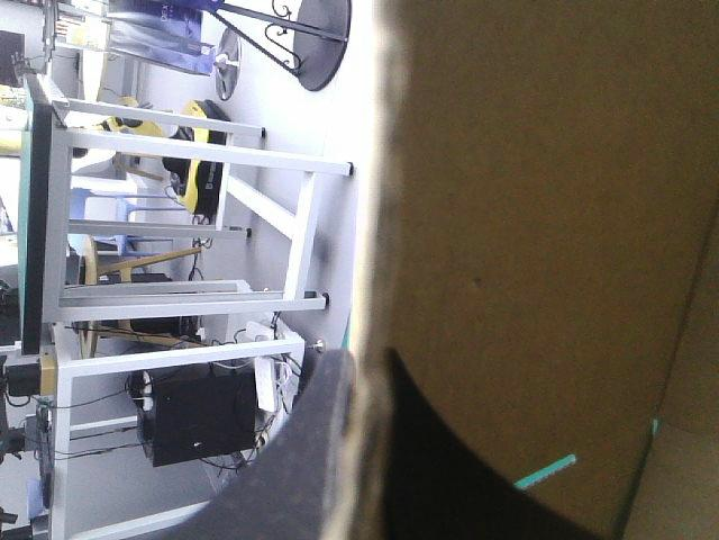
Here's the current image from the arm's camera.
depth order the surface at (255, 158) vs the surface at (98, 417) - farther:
The surface at (98, 417)
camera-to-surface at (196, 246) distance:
3.6 meters
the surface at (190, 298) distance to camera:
2.0 meters
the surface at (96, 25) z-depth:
2.2 meters
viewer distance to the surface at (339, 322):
2.1 meters
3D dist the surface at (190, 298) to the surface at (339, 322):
0.5 meters
